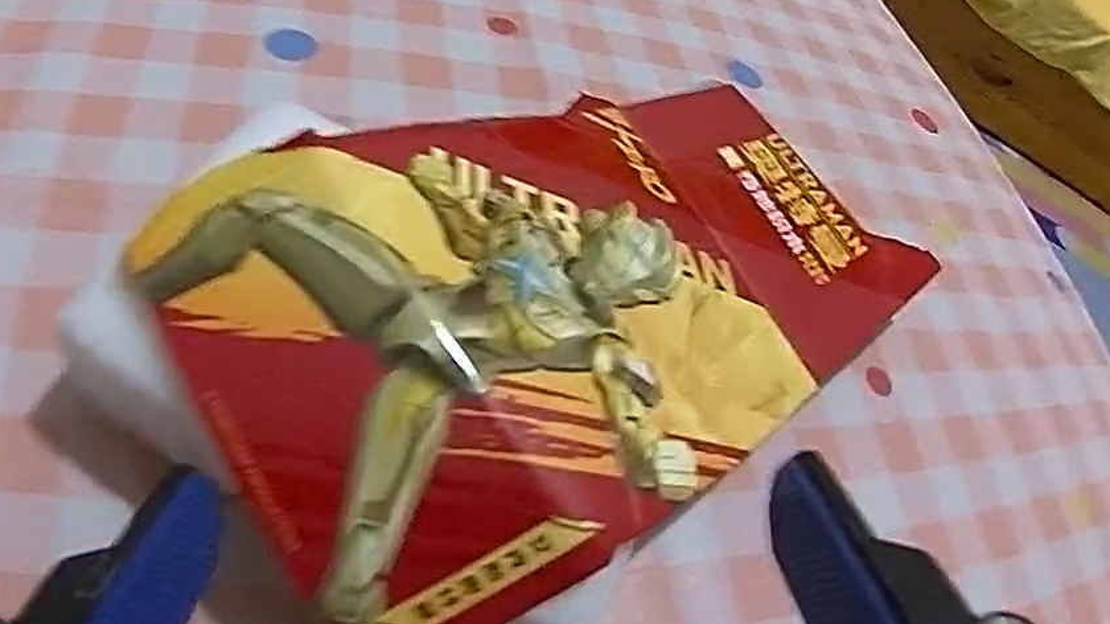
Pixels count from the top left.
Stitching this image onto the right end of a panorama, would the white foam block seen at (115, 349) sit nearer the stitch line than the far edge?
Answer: yes
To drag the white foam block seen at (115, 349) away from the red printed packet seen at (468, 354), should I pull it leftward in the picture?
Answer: yes
